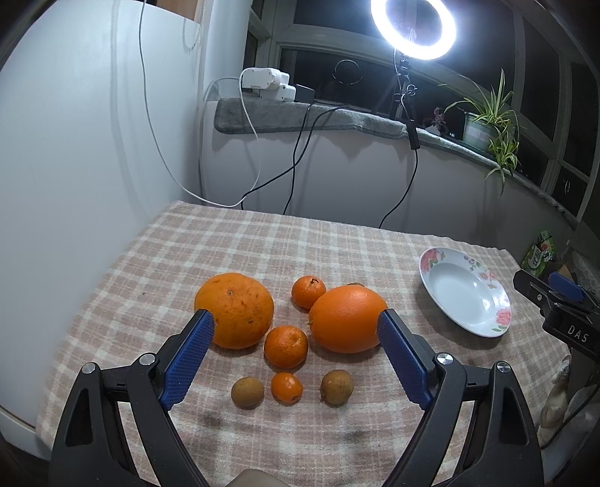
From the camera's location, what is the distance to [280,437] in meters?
0.135

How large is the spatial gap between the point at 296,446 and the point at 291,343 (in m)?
0.090

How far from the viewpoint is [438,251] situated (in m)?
0.322

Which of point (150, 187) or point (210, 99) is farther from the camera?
point (210, 99)

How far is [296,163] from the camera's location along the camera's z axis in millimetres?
505

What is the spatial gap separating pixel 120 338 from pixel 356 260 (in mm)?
323

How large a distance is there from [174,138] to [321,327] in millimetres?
431

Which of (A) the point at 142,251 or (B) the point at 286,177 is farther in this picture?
(B) the point at 286,177

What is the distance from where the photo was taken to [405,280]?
1.010ft

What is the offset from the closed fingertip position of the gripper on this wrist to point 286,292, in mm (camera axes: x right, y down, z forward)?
(-10, 16, 138)

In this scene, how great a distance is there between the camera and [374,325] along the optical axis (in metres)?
0.186

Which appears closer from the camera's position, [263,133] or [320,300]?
[320,300]

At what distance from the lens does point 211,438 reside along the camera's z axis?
12.5 centimetres

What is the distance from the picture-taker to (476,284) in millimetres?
291

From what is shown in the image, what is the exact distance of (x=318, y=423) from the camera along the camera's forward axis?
0.148 m

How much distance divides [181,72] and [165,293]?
41.2cm

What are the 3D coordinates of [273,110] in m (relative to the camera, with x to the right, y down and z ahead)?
(-0.046, -0.298, 0.429)

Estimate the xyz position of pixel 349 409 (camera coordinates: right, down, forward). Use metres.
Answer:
(0.047, 0.139, 0.160)

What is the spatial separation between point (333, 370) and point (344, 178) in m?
0.446

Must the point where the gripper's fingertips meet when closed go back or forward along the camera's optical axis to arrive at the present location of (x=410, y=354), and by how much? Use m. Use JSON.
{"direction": "back", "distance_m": 0.057}

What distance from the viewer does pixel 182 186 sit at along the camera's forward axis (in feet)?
1.517

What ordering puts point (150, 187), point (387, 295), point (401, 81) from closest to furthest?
point (387, 295) → point (150, 187) → point (401, 81)

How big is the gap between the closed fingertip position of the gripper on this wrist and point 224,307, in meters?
0.078

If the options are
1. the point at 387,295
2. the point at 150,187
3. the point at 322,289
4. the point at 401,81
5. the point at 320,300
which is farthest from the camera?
the point at 401,81

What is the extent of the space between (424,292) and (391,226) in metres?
0.330

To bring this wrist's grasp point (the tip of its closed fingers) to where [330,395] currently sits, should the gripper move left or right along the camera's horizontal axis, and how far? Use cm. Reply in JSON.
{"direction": "right", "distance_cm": 2.9}

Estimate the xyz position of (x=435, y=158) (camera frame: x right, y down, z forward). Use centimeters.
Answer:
(34.4, -22.2, 45.8)
